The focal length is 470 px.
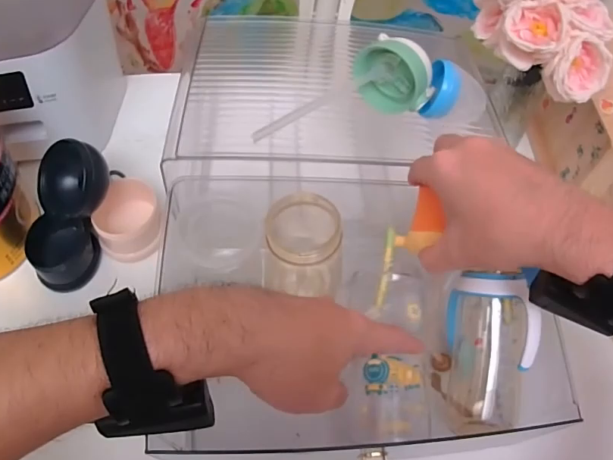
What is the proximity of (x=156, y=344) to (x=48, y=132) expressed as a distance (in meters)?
0.388

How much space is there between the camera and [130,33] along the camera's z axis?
0.692 m

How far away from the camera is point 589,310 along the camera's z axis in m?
0.245

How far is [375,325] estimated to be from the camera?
28.6 cm

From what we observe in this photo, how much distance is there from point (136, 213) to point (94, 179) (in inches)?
2.68

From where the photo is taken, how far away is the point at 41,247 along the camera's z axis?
0.439 metres

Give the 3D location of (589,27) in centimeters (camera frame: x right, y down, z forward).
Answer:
(28.5, -22.3, 38.8)

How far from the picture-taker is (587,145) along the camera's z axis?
19.50 inches

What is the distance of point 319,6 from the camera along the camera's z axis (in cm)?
68.7

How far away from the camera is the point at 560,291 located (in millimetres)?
267

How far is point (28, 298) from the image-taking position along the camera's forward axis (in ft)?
1.420

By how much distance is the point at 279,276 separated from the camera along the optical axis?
0.452 m

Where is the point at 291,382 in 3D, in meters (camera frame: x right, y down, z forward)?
(-0.008, 0.077, 0.227)

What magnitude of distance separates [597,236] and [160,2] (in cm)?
69.2

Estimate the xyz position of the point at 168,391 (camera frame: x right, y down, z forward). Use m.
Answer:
(-0.067, 0.075, 0.206)
